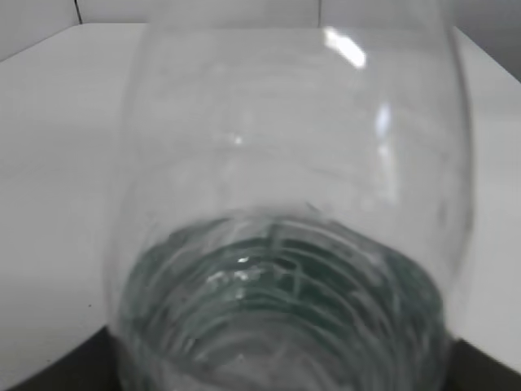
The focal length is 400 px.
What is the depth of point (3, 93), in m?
0.399
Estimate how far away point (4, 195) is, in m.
0.262
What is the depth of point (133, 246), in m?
0.222
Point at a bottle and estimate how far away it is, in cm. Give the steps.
Pixel: (294, 177)
Edges: (115, 195), (470, 195)
Size in pixels = 470 − 115 = 355 px
Physical size ≈ 22.7 cm
Distance = focal length × physical size ÷ size in pixels = 400 × 22.7 ÷ 355 = 25.6 cm
